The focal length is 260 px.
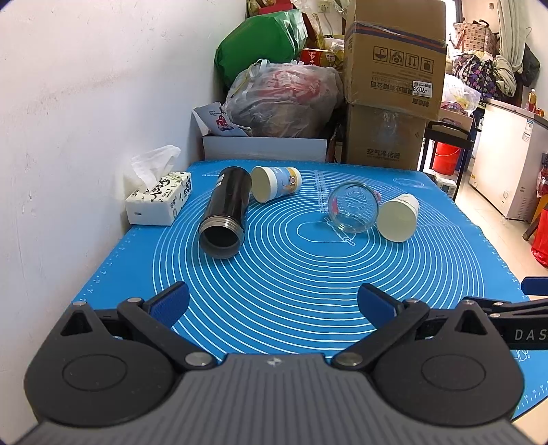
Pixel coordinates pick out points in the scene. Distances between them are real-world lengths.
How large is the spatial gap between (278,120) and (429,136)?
491 mm

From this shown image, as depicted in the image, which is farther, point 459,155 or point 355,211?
point 459,155

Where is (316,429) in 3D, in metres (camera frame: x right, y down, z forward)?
(0.008, 0.040, 0.037)

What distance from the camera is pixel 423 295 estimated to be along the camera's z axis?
28.3 centimetres

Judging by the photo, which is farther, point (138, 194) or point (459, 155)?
point (459, 155)

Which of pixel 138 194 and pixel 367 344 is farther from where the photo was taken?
pixel 138 194

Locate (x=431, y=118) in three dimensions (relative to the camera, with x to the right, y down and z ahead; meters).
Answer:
(0.420, -0.283, 0.554)

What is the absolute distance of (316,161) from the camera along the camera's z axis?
693mm

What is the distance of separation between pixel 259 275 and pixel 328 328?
115mm

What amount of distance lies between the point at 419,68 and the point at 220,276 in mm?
659

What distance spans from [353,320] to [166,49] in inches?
25.46

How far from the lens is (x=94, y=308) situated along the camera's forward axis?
0.831 feet

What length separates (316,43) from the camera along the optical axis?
3.882ft

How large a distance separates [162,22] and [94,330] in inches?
24.78

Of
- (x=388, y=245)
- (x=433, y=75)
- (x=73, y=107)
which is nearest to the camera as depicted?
(x=73, y=107)

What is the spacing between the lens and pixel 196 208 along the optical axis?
1.537 feet

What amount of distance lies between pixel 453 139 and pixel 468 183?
5.502 feet

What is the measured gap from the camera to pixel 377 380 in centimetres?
5.0

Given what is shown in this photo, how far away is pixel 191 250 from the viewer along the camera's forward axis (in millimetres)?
365

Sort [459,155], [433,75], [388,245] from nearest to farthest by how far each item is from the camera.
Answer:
1. [388,245]
2. [433,75]
3. [459,155]

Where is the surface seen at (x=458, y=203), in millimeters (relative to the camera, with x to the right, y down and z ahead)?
(1351, -147, 1540)

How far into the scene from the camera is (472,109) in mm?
640

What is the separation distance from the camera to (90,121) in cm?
29.2
